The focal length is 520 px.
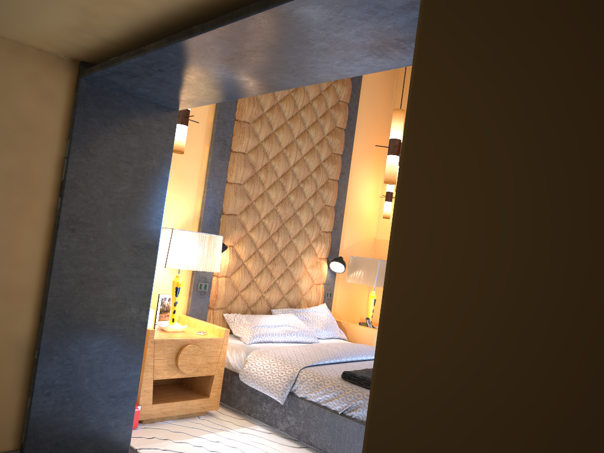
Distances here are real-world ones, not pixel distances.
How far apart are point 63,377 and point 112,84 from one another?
5.09 ft

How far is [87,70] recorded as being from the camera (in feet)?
8.62

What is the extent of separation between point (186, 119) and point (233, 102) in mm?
1158

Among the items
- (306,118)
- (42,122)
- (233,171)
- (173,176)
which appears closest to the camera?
(42,122)

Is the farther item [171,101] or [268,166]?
[268,166]

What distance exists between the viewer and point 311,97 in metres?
5.48

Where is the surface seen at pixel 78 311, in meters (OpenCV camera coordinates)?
(-1.18, 0.39, 2.76)

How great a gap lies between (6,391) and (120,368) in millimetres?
569

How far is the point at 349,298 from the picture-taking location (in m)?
6.28

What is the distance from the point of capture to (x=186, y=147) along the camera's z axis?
4.57 m

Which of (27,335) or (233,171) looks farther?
(233,171)

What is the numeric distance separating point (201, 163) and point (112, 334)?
7.06 feet

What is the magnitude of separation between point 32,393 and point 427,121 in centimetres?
273

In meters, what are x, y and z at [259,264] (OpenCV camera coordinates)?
(-0.41, 0.26, 5.12)

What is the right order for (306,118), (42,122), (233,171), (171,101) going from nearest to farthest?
(42,122) < (171,101) < (233,171) < (306,118)

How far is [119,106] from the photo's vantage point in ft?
9.32

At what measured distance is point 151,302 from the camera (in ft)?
14.6

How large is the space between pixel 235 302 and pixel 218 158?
4.45 feet

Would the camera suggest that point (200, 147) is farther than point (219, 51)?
Yes

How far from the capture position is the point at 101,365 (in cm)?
287

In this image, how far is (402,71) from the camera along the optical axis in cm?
656

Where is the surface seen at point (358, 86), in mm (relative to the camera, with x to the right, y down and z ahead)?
(658, -1746, 6043)

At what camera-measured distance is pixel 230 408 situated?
173 inches
